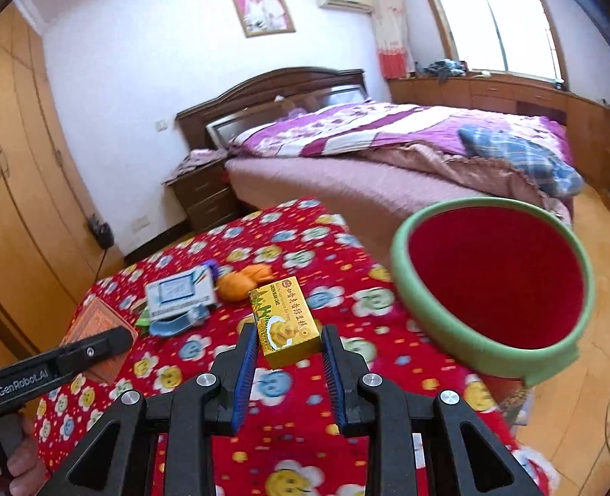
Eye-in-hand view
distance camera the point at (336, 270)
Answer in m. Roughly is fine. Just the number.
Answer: 0.28
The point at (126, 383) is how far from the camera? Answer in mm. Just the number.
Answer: 210
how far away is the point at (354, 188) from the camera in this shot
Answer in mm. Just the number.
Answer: 790
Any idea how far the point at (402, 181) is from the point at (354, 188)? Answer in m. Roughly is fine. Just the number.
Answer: 0.15
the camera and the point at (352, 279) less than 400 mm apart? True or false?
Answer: True.
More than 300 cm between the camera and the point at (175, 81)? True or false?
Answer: False.
